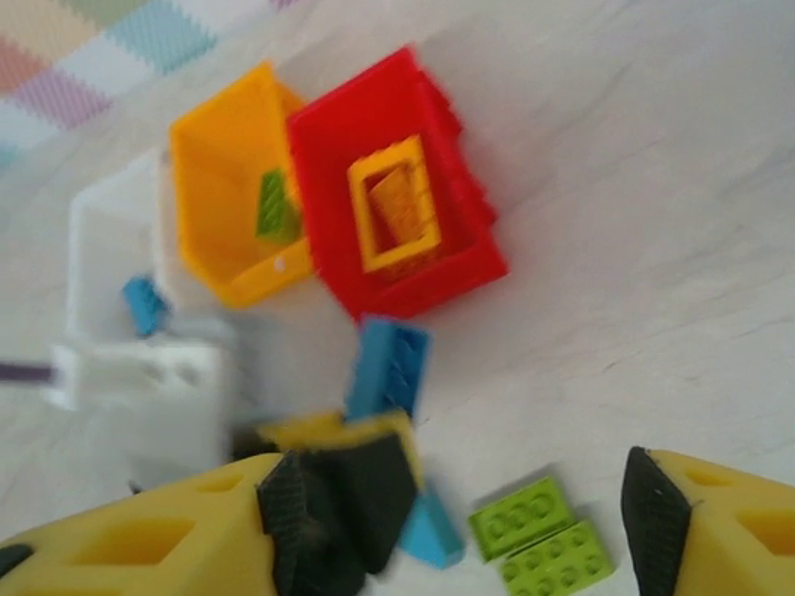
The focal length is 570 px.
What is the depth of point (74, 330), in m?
0.498
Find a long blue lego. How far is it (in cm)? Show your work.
Position in the image: (393, 347)
Edge pixels: (379, 413), (398, 322)
Span in pixels = sqrt((398 - 379)^2 + (413 - 322)^2) = 93 px
Real span: about 4.3 cm
Depth = focal length * real span / span in pixels = 570 * 4.3 / 93 = 26.4 cm
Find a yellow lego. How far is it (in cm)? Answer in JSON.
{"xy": [403, 198], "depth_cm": 44.6}
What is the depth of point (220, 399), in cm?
18.1
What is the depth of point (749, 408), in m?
0.332
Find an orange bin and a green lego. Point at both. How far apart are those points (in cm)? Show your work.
Orange bin: pixel (225, 142), depth: about 53.3 cm
Green lego: pixel (535, 511), depth: about 35.8 cm
Gap in the image plane: about 38.0 cm
Depth gap = 53.3 - 35.8 = 17.5 cm
Distance = sqrt(gap in the image plane^2 + depth gap^2) = sqrt(38.0^2 + 17.5^2) = 41.8 cm
